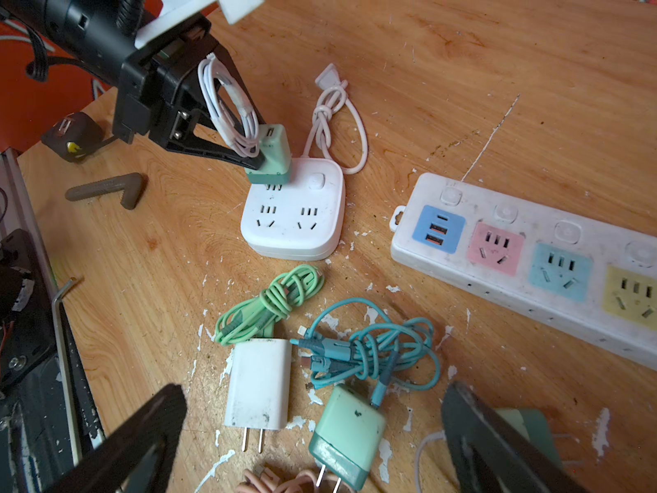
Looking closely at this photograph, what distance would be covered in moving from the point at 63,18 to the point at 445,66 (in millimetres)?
373

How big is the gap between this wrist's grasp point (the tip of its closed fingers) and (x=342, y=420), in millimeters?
117

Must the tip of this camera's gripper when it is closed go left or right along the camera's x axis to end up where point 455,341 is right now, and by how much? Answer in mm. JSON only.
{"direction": "right", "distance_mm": 107}

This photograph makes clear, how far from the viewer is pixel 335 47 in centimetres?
40.1

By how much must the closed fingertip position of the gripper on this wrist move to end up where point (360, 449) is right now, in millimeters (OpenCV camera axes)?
(27, 76, 90)

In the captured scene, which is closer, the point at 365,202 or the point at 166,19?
the point at 166,19

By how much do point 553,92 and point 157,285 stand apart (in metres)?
0.47

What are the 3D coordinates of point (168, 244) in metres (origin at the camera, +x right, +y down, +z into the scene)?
(-0.187, -0.002, 0.311)

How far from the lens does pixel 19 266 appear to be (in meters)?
0.33

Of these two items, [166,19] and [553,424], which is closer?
[166,19]

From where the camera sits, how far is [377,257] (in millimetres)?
266

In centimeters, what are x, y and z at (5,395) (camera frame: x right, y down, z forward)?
(-32.8, 14.1, 26.5)

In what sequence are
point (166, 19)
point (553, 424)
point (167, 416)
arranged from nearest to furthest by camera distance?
point (167, 416)
point (166, 19)
point (553, 424)

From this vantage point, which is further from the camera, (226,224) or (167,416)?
(226,224)

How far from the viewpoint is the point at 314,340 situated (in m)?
0.22

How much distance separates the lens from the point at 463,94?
0.33 m

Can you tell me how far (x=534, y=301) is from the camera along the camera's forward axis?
0.20m

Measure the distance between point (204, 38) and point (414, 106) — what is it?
234mm

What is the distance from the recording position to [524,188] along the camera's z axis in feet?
0.89

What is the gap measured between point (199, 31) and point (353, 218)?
201 mm

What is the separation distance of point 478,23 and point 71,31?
0.44 meters

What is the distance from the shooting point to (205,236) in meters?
0.31

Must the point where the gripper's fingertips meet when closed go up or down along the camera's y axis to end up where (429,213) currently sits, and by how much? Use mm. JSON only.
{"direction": "up", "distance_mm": 75}

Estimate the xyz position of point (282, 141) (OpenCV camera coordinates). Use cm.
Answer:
(-4.1, -8.5, 23.5)

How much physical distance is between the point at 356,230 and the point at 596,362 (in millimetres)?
199

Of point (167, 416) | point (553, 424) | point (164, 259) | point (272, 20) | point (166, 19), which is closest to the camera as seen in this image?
point (167, 416)

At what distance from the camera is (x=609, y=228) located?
215 mm
